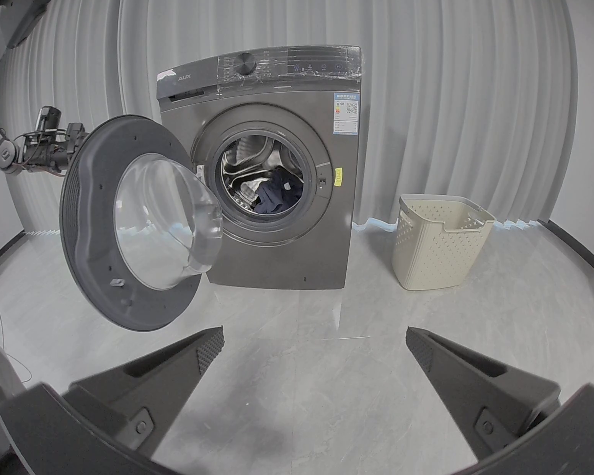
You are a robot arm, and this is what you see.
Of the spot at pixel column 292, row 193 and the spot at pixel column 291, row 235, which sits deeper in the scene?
The spot at pixel column 292, row 193.

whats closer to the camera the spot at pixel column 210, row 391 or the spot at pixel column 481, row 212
The spot at pixel column 210, row 391.

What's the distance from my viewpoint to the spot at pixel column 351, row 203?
~58.9 centimetres.

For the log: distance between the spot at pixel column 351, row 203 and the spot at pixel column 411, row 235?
~29.3 centimetres.

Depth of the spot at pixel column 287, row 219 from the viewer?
~64.3 centimetres.

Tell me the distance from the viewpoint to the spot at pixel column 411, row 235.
~67.3 centimetres.

